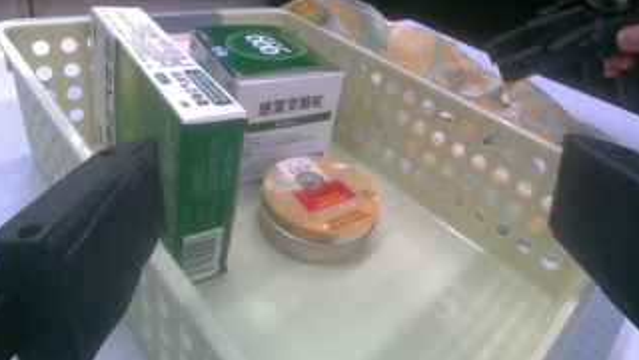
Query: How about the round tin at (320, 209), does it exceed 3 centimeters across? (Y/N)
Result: Y
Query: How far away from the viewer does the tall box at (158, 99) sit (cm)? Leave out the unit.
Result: 18.2
